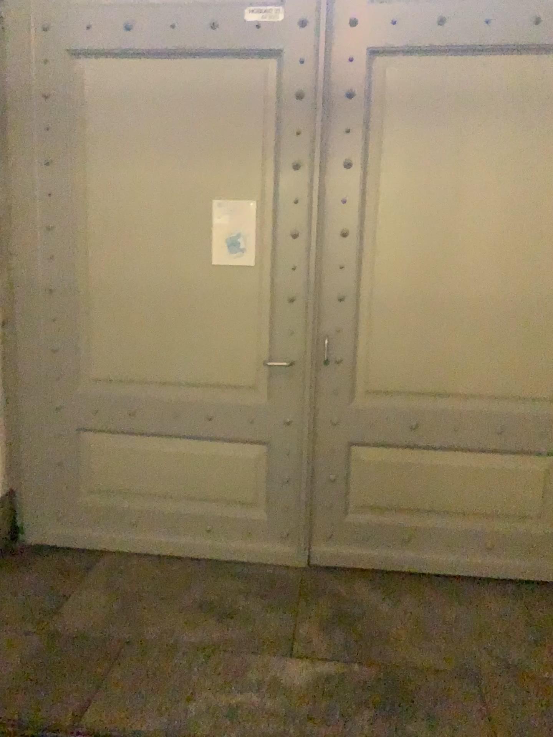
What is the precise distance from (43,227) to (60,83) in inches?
26.8

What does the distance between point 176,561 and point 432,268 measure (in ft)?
6.39

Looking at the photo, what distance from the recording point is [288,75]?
2.81 meters

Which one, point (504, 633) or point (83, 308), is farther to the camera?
point (83, 308)

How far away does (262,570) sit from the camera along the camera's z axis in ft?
10.2

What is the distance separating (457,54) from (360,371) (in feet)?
4.89

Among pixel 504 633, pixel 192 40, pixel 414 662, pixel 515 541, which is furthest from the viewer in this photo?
pixel 515 541

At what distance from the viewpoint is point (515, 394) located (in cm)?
294

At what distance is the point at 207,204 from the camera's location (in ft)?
9.64

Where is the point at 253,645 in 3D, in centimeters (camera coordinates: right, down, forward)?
(-9, 116, 252)

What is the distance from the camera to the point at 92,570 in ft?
10.2

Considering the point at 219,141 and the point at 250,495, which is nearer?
the point at 219,141

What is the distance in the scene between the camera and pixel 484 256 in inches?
113

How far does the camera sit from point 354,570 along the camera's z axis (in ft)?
10.2

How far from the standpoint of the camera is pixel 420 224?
2.88 m

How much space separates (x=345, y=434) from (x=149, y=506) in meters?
1.08

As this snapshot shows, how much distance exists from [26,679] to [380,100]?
279 centimetres

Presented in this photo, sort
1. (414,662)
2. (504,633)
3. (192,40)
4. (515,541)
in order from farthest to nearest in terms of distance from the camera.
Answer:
(515,541) > (192,40) > (504,633) > (414,662)

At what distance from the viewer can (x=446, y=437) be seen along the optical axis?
3.01m

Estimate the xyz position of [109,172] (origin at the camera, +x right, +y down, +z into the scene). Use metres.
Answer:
(-0.80, -0.90, 2.97)

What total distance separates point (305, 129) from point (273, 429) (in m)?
1.42

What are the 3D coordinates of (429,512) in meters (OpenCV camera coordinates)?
(0.76, 0.76, 3.07)
